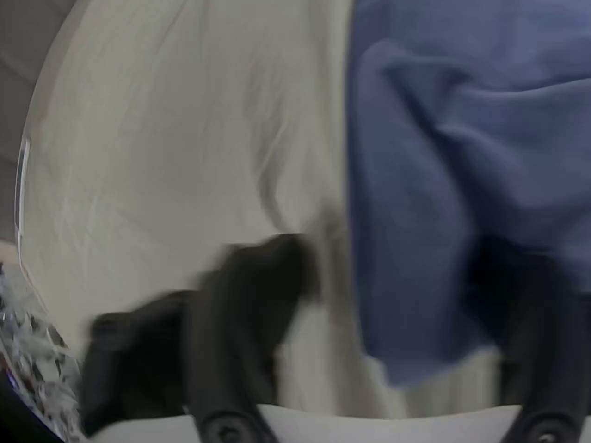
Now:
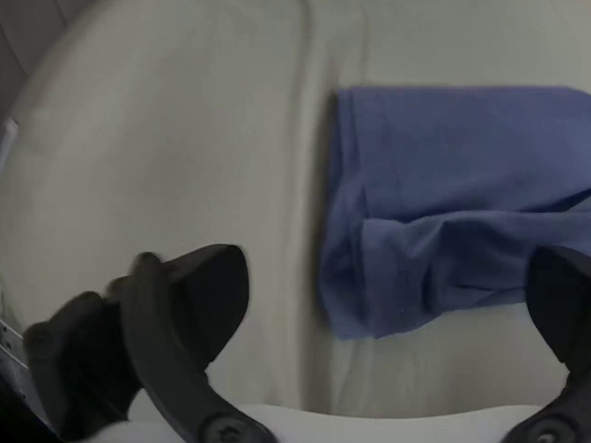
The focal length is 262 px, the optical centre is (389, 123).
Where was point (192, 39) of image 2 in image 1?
out of view
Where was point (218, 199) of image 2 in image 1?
[249, 228]
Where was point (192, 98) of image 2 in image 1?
[193, 69]
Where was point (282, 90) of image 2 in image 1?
[320, 39]
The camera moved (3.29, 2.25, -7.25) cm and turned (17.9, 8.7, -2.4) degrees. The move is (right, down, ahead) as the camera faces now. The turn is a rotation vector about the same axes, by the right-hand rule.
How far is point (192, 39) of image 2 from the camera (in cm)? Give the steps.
In image 1: out of view, so can't triangulate
Depth by eye ≈ 23.8 cm
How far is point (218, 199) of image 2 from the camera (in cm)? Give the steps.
In image 1: (249, 228)
Lens distortion: too large to triangulate
Depth by eye ≈ 14.7 cm
